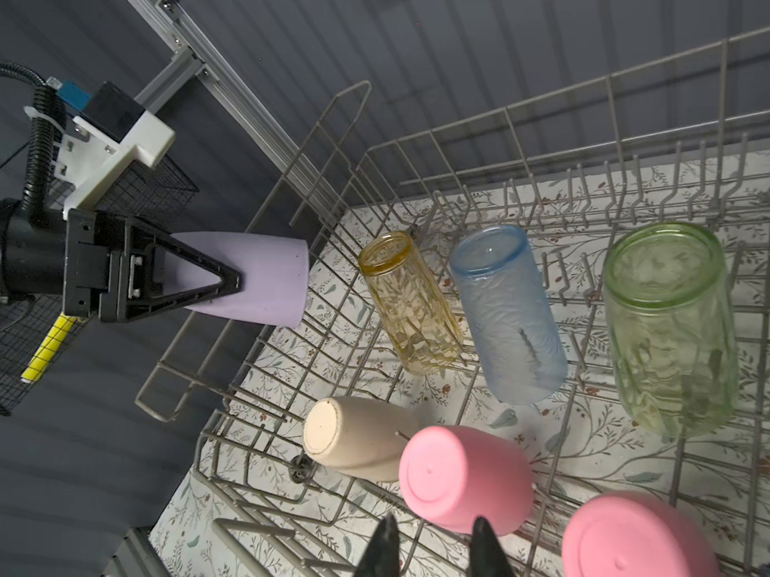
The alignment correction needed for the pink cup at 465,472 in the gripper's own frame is 1.8 cm right and 10.2 cm down.
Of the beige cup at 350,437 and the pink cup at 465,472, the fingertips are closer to the pink cup.
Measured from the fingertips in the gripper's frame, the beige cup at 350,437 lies 7.7 cm left, 13.9 cm down and 18.9 cm forward.
